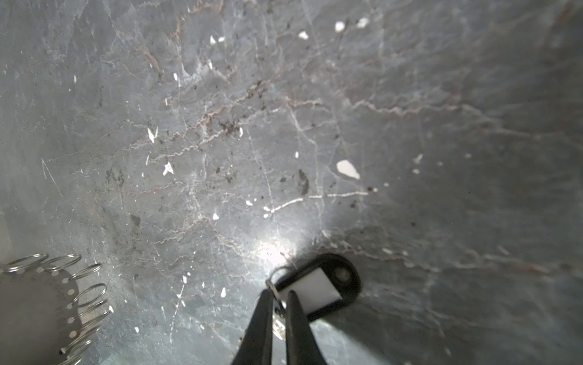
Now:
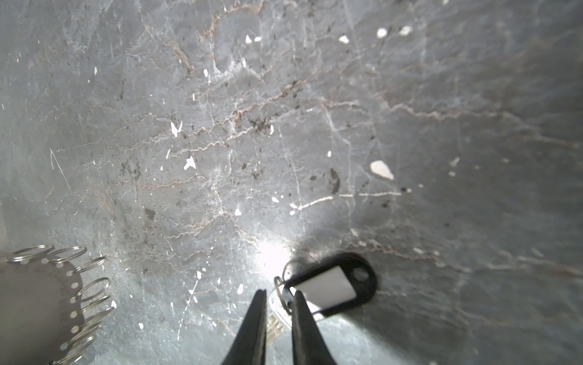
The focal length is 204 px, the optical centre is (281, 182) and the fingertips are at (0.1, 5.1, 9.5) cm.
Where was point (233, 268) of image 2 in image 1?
[215, 272]
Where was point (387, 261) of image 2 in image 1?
[358, 262]
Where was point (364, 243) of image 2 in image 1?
[336, 244]
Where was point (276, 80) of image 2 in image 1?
[241, 81]
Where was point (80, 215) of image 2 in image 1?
[73, 223]
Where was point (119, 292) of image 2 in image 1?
[114, 297]
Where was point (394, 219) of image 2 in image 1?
[362, 219]
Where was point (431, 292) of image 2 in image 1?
[401, 292]
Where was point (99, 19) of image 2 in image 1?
[73, 26]
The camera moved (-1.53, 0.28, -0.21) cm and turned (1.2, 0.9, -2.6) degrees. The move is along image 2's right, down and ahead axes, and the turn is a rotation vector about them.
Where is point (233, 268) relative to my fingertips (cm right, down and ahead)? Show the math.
In image 1: (215, 272)
Lens distortion: small
Without the rotation = (215, 272) rotated by (-1.2, -0.9, 2.6) degrees = (207, 274)
Disparity in x = 207 - 233 = -26 px
Pixels from centre = 207 - 281 = -74 px
Depth = (focal length × move right - pixels from centre × move ahead) / disparity = (204 × (-1.53) - (-74) × (-0.21)) / (-26) = (-312.12 - 15.54) / (-26) = -327.66 / (-26) = 12.6 cm
Right of the camera ≈ -2.9 cm
Down from the camera ≈ 4.9 cm
From the fingertips = (right, down, depth) - fingertips = (-2.9, 4.9, 12.6) - (0.1, 5.1, 9.5) = (-3.0, -0.2, 3.1) cm
Between the fingers? no
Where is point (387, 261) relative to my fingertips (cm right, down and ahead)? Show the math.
In image 1: (358, 262)
Lens distortion: small
Without the rotation = (358, 262) rotated by (-1.2, -0.9, 2.6) degrees = (351, 270)
Disparity in x = 351 - 387 = -36 px
Pixels from centre = 351 - 281 = 70 px
Depth = (focal length × move right - pixels from centre × move ahead) / disparity = (204 × (-1.53) - 70 × (-0.21)) / (-36) = (-312.12 - (-14.7)) / (-36) = -297.42 / (-36) = 8.3 cm
Right of the camera ≈ 4.3 cm
Down from the camera ≈ 3.0 cm
From the fingertips = (right, down, depth) - fingertips = (4.3, 3.0, 8.3) - (0.1, 5.1, 9.5) = (4.2, -2.1, -1.2) cm
Between the fingers? no
